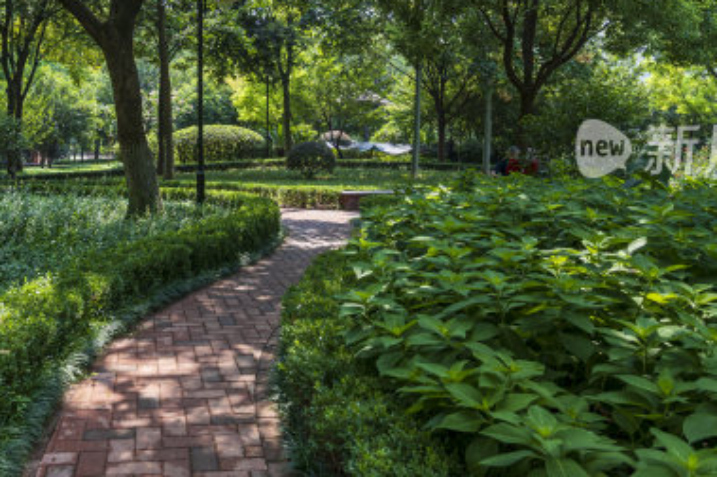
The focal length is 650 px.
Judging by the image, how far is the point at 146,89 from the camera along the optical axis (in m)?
58.2

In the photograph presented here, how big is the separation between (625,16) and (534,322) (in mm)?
15836

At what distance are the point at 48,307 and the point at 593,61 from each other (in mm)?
24878

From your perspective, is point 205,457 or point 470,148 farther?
point 470,148

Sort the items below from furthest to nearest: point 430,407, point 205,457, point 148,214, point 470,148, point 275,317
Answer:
point 470,148
point 148,214
point 275,317
point 205,457
point 430,407

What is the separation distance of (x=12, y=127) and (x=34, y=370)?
15.6 metres

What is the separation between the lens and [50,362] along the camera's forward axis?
4.63 m

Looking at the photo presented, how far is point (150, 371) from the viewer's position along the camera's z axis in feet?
17.3

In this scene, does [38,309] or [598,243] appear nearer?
[598,243]

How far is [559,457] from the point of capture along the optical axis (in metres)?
2.26

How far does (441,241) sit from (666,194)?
7.58ft

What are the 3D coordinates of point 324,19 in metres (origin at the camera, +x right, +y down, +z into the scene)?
(-0.97, -6.00, 17.34)

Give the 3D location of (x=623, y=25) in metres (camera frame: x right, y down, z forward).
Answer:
(6.50, -5.47, 17.35)

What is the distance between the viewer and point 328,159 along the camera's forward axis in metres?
24.9

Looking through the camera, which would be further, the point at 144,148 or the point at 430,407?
the point at 144,148

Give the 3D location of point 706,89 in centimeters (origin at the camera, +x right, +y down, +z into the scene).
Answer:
(1663, -758, 3500)

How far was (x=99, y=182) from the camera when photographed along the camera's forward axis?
1757cm

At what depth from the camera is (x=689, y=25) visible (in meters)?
18.6

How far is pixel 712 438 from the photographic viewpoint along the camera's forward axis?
2556 mm

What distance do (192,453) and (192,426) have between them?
1.17 ft

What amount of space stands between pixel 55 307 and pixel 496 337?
3318mm

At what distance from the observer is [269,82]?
33.0 m

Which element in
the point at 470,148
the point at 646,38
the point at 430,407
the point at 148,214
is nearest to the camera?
the point at 430,407
